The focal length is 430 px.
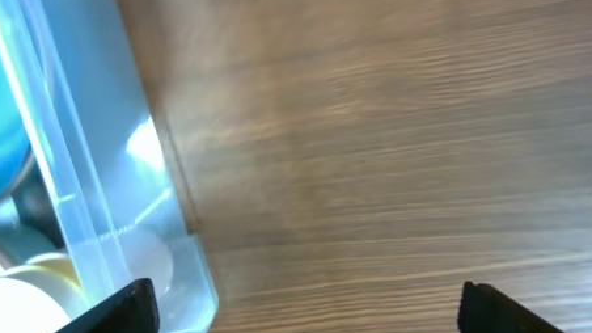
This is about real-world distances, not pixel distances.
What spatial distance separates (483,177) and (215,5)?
22.7 centimetres

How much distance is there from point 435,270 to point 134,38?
28.1 centimetres

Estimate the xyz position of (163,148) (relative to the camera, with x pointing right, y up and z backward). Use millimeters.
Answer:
(-101, 14, -331)

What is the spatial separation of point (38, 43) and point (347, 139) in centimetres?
19.2

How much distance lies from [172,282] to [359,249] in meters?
0.14

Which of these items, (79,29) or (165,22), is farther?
(165,22)

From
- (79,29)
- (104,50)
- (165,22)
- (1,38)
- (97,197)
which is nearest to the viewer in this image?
(1,38)

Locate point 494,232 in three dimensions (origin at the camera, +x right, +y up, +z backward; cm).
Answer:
(14.1, -4.7, -29.6)

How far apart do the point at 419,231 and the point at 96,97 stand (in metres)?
0.23

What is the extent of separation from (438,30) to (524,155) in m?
0.10

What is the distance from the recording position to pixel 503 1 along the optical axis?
268 mm

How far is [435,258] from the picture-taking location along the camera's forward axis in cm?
30.8

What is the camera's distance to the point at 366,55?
0.954ft

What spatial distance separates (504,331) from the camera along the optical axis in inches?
2.93

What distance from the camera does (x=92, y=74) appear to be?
0.870 ft

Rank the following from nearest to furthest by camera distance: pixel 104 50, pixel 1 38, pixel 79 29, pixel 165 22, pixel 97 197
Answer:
pixel 1 38, pixel 97 197, pixel 79 29, pixel 104 50, pixel 165 22

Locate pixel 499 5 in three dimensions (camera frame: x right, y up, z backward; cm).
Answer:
(13.6, 10.7, -26.9)

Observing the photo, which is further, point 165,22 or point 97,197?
point 165,22

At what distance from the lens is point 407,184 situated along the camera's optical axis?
30.1 cm

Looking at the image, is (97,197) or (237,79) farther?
(237,79)

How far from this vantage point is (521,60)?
27.3 cm

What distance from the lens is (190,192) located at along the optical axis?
333 mm

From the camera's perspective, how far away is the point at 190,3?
1.008 feet
